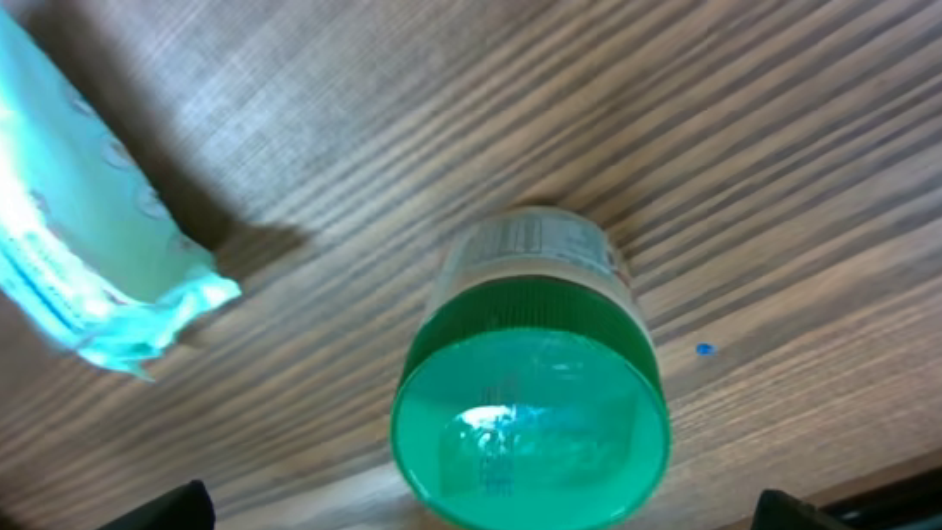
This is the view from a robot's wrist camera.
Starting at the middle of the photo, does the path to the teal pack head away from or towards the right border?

away from

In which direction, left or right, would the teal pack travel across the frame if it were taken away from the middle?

left

